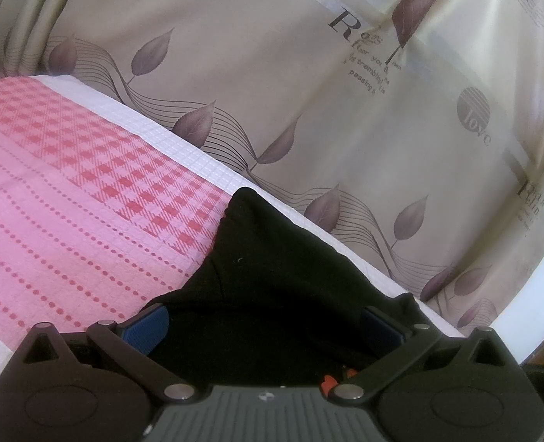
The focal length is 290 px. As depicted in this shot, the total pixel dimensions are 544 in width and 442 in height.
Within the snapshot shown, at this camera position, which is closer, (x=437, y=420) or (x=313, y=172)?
(x=437, y=420)

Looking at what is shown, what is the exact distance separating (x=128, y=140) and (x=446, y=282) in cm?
59.7

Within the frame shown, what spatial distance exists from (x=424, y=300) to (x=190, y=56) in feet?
2.014

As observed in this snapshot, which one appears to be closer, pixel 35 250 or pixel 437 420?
pixel 437 420

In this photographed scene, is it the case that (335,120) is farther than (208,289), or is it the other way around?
(335,120)

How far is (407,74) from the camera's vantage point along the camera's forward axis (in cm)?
37.0

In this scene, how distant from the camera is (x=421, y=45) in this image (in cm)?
34.5

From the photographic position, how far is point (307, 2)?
341 millimetres

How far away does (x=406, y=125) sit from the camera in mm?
404

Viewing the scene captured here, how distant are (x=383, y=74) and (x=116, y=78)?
1.376ft

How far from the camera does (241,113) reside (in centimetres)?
41.9

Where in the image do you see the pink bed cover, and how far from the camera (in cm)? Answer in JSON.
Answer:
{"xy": [56, 213], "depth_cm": 15.6}

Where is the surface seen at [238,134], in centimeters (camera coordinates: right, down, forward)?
(-5.1, -13.4, 43.0)

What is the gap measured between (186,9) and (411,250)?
558 mm

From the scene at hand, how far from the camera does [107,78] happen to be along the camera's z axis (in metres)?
0.396

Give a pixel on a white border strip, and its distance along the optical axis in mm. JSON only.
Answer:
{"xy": [176, 143], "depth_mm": 388}

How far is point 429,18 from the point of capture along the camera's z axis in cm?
30.2

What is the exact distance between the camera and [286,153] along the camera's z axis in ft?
1.402

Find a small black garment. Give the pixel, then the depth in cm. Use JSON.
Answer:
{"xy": [269, 283], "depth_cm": 19.8}

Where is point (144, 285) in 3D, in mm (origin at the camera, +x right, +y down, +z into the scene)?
(-79, 39, 163)
